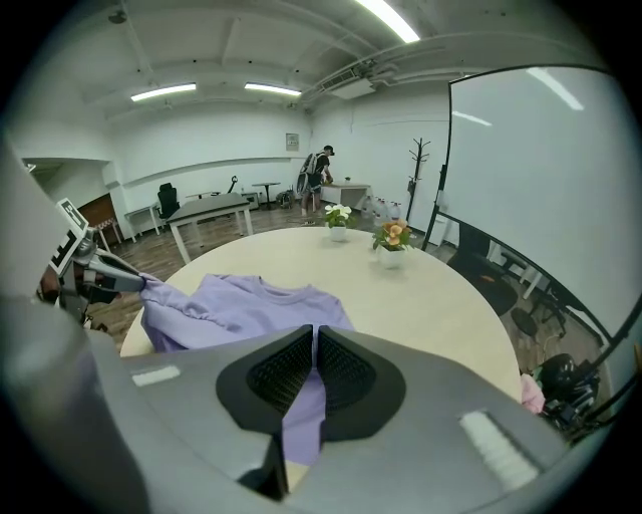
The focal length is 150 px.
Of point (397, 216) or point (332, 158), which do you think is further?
point (332, 158)

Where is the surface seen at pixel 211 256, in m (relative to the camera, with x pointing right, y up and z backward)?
(-0.400, -0.016, -0.503)

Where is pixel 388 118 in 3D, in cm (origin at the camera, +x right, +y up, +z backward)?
(142.5, 268.4, -230.8)

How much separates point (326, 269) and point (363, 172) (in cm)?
354.5

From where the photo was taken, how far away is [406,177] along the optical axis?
2.45 metres

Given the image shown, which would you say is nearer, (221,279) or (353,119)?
(221,279)

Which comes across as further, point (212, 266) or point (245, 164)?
point (245, 164)

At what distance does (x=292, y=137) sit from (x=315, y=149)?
82.3 centimetres

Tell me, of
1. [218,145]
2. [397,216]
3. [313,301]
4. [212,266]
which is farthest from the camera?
[218,145]

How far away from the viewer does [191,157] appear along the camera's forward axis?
281.2 cm

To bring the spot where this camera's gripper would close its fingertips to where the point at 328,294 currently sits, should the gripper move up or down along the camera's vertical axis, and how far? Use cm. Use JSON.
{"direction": "down", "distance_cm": 4.4}

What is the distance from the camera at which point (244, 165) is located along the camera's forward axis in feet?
12.21

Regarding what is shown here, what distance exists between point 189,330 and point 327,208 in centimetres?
56.2

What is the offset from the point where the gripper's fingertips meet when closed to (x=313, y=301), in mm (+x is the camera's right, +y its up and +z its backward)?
(-3, -56, -221)

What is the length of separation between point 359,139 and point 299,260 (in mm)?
3832

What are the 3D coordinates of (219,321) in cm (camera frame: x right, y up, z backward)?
(-20.2, -14.2, -26.4)

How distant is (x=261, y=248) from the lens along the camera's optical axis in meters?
0.57

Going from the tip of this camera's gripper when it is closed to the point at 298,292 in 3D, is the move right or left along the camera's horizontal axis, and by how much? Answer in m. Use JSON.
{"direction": "left", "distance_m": 0.038}

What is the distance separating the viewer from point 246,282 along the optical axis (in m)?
0.37

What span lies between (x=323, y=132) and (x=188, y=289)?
511.7 cm

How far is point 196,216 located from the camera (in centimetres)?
112.6

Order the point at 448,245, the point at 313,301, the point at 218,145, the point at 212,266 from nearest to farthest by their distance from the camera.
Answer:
the point at 313,301, the point at 212,266, the point at 448,245, the point at 218,145

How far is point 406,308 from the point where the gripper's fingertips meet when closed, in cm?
31.3

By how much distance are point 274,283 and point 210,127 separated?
4.80 meters

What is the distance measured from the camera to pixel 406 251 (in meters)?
0.56

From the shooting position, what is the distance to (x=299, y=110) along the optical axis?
371.9 cm

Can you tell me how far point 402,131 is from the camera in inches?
86.46
